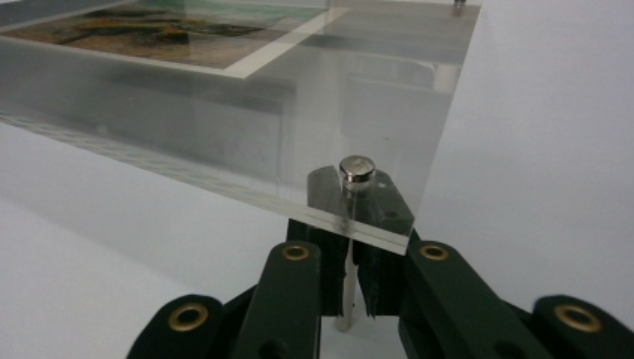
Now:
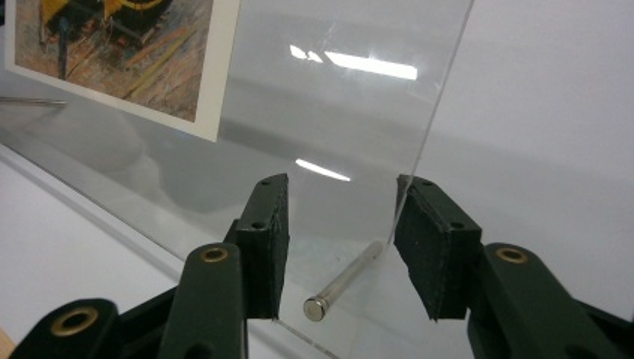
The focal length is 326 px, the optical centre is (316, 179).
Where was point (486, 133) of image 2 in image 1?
[470, 149]
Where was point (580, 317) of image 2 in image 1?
on the gripper
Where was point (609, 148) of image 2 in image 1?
[621, 159]
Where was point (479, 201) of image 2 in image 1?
[473, 243]
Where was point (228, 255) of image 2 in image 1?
on the gripper
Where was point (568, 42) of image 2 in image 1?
[545, 35]
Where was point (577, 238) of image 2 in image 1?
[613, 290]
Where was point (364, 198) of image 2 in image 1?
hidden
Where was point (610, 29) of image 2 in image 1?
[586, 19]
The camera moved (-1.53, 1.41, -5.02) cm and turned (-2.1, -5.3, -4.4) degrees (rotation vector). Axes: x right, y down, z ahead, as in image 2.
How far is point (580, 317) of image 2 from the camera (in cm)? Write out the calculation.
Same point in image 1: it moves with the camera, so can't triangulate
Estimated depth ≈ 5.2 cm
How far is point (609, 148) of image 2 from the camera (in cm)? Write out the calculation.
Same point in image 1: (621, 159)
Lens distortion: small
Without the rotation = (621, 159) rotated by (2.1, 5.3, 4.4) degrees = (685, 171)
Shift in x = 685 - 609 = 76 px
Pixels from centre = 685 - 316 = 369 px
Depth = (focal length · move right - pixels from centre · move ahead) / shift = (326 · (-1.53) - 369 · (-5.02)) / 76 = (-498.78 - (-1852.38)) / 76 = 1353.6 / 76 = 17.8 cm
